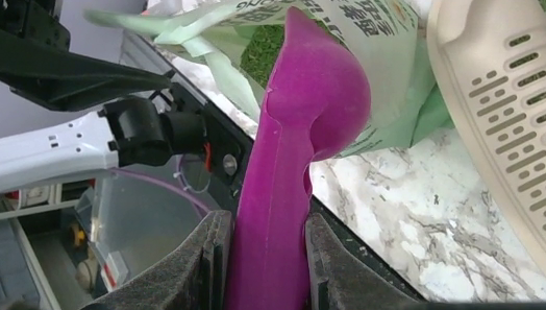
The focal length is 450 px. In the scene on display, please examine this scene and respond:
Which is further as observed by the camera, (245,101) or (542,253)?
(542,253)

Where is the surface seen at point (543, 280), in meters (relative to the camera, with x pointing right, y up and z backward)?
(0.218, -0.101, -0.353)

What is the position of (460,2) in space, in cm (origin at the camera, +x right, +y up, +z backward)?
(11.6, 9.4, -27.7)

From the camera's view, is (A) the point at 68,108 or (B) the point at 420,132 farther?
(B) the point at 420,132

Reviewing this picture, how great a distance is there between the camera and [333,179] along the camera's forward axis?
1.668 feet

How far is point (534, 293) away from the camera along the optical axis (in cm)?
35.9

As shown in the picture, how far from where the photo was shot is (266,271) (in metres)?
0.11

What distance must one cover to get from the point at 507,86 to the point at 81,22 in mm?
715

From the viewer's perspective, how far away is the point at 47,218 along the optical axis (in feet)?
9.16

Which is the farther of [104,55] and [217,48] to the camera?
[104,55]

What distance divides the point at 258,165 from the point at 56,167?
478 millimetres

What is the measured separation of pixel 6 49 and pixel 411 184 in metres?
0.35

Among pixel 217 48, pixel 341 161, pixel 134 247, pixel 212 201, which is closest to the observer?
pixel 217 48

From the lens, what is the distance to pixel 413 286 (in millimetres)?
447

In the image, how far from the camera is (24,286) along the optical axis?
2.32 meters

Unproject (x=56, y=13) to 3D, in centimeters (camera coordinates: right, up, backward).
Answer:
(-15.5, 10.1, -32.8)

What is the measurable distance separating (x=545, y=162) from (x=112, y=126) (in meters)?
0.48

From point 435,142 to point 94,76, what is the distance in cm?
29.1

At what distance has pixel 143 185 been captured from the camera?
2.838 ft

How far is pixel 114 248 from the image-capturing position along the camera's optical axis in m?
1.02

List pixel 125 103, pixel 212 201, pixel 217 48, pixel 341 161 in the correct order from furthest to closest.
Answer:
1. pixel 212 201
2. pixel 125 103
3. pixel 341 161
4. pixel 217 48

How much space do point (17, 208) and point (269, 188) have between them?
8.912 ft

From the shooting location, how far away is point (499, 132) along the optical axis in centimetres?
27.8
